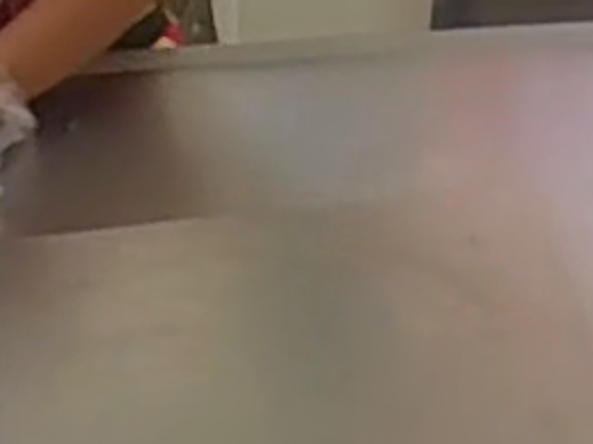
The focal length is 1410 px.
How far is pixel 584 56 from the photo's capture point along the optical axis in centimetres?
130.0

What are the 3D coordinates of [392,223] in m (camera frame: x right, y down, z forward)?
(0.062, 0.001, 0.899)

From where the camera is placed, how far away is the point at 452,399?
29.60 inches

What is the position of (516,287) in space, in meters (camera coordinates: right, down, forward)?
(0.129, 0.038, 0.817)

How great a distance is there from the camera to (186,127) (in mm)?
1237

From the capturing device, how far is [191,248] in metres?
0.86

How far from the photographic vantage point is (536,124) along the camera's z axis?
1188 millimetres

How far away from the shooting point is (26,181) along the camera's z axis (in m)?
1.12

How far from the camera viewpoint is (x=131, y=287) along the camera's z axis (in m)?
0.82

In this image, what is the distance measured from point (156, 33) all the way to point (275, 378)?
2.050 feet

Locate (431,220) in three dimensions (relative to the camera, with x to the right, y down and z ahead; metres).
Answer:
(0.087, -0.001, 0.898)

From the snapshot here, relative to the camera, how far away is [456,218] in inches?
35.42

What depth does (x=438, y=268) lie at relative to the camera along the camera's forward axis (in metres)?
0.84

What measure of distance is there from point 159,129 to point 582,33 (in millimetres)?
433
